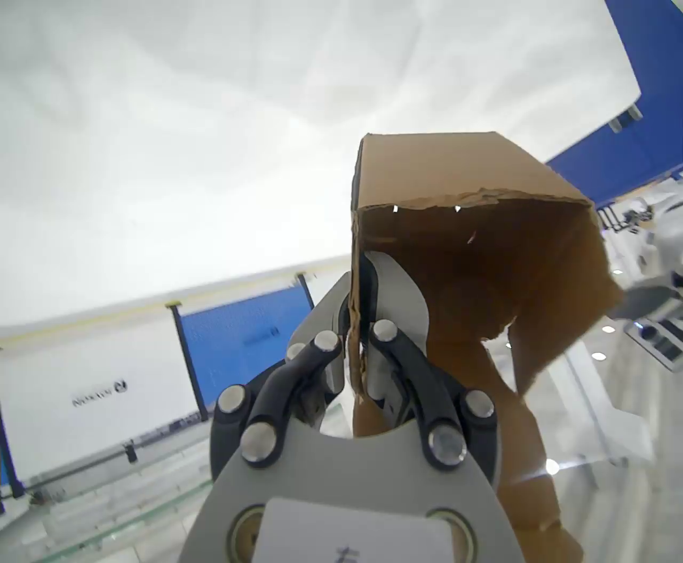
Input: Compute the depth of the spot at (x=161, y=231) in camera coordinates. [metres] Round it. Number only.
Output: 0.28
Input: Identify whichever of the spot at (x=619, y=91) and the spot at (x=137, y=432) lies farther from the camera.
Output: spot at (x=137, y=432)
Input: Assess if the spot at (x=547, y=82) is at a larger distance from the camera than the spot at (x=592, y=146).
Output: No.
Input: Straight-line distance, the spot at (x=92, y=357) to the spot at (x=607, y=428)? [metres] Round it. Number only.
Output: 6.56
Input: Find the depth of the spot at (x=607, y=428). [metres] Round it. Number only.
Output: 3.62
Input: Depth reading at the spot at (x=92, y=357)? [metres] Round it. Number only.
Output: 2.15
